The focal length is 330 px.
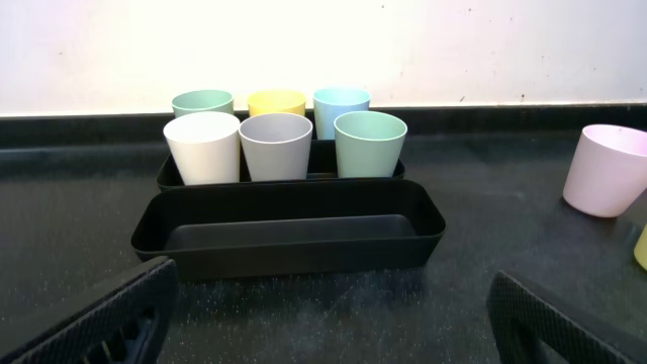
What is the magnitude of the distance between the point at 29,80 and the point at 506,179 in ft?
2.12

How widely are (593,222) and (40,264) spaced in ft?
1.81

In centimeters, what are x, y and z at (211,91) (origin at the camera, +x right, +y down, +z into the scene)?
(-13.7, -11.9, 42.7)

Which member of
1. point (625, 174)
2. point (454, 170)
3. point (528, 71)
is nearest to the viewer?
point (625, 174)

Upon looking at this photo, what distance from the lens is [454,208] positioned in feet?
1.22

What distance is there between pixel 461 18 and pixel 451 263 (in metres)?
0.34

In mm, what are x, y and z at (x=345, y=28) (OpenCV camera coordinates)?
(38, -204, 433)

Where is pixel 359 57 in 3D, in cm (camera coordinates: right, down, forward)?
(6.0, -17.5, 45.4)

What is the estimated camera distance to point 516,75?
49.4 cm

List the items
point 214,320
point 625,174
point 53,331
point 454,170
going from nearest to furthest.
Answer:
point 53,331
point 214,320
point 625,174
point 454,170

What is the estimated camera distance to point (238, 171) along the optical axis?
0.35m

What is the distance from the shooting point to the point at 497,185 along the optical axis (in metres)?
0.41

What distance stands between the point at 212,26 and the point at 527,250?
1.444 ft

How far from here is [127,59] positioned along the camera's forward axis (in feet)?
1.42

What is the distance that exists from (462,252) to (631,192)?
193 mm

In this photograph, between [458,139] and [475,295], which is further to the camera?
[458,139]

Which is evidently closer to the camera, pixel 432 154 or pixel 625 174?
pixel 625 174

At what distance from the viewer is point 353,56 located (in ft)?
1.49

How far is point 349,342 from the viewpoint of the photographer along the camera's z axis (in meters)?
0.23

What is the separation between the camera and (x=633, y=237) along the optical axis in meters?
0.33

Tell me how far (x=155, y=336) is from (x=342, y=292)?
195mm

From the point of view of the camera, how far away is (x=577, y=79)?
0.51 metres

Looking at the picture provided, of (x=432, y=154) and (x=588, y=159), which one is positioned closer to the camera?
(x=588, y=159)
